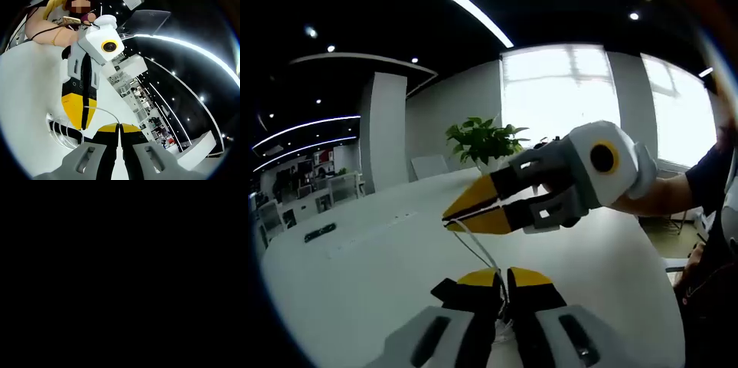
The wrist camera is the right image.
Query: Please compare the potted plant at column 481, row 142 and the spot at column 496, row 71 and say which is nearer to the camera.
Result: the potted plant at column 481, row 142
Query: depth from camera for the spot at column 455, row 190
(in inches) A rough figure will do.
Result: about 27 in
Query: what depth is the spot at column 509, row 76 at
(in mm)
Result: about 2024 mm
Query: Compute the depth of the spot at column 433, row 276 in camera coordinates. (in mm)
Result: about 191 mm
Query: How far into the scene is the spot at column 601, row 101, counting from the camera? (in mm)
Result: about 1589 mm
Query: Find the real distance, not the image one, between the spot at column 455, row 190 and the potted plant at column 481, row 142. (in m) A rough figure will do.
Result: about 0.26 m
